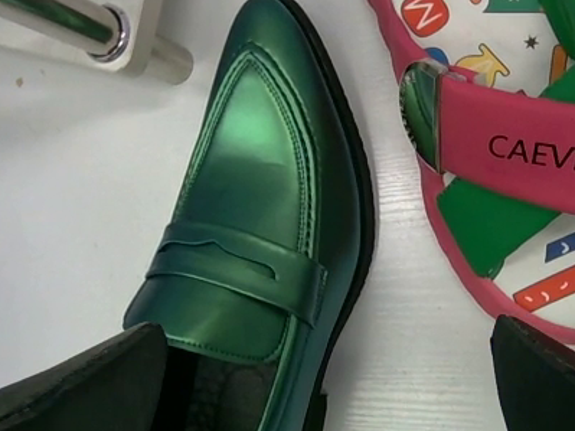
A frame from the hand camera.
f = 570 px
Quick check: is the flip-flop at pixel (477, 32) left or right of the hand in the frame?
right

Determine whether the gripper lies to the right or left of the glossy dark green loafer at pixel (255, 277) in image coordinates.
right

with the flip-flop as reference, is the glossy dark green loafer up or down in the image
down

